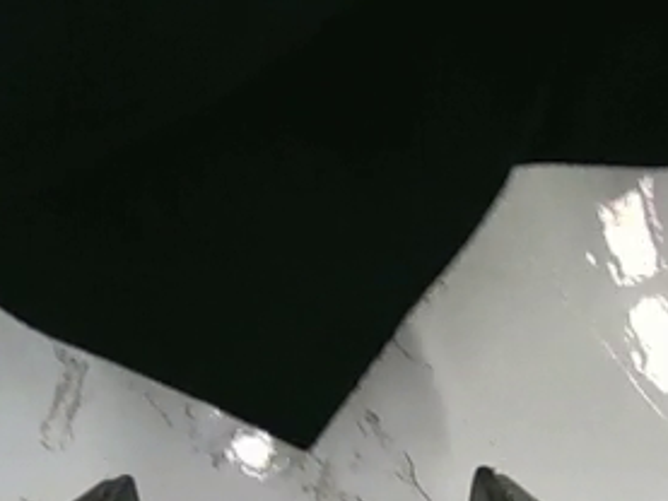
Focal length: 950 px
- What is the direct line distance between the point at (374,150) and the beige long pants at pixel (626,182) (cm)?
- I can't see the beige long pants here.
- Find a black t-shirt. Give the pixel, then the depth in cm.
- (297,357), 15.3 cm
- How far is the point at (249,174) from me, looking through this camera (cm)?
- 14.3 cm.
